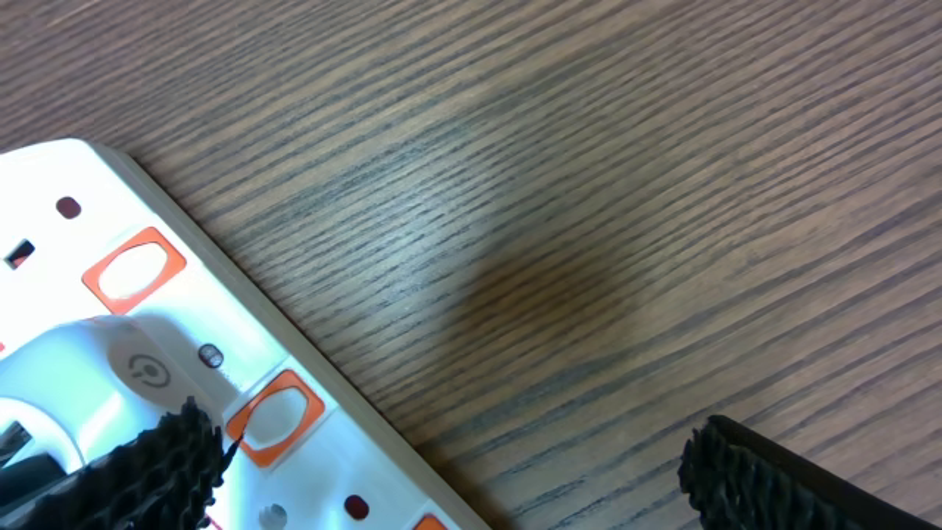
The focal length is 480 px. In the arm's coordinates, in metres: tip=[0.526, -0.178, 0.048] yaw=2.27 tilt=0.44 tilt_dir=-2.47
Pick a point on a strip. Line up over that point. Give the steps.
Strip: pixel (193, 384)
Spot straight below the gripper: (464, 381)
Gap right in the picture ≈ -0.062 m
Gap up in the picture ≈ 0.007 m
Picture right, in the arm's axes = (cos(yaw), sin(yaw)) = (cos(2.27), sin(2.27)) = (-0.644, 0.765)
Picture up, in the arm's axes = (-sin(yaw), cos(yaw)) = (-0.765, -0.644)
Move = gap right · picture right + gap up · picture up = -0.062 · (-0.644, 0.765) + 0.007 · (-0.765, -0.644) = (0.035, -0.052) m
Target = tip + move = (0.526, -0.178) + (0.035, -0.052) = (0.561, -0.230) m
Length of the move = √(0.035² + (-0.052)²) = 0.063 m
Lined up already (within 0.02 m)? 0.063 ≥ 0.02, so no
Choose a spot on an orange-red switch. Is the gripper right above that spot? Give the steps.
Orange-red switch: pixel (273, 415)
Spot straight below the gripper: (464, 381)
Gap right in the picture ≈ -0.049 m
Gap up in the picture ≈ -0.003 m
Picture right, in the arm's axes = (cos(yaw), sin(yaw)) = (cos(2.27), sin(2.27)) = (-0.644, 0.765)
Picture up, in the arm's axes = (-sin(yaw), cos(yaw)) = (-0.765, -0.644)
Move = gap right · picture right + gap up · picture up = -0.049 · (-0.644, 0.765) + (-0.003) · (-0.765, -0.644) = (0.034, -0.036) m
Target = tip + move = (0.526, -0.178) + (0.034, -0.036) = (0.560, -0.214) m
Length of the move = √(0.034² + (-0.036)²) = 0.050 m
Lined up (within 0.02 m)? 0.050 ≥ 0.02, so no
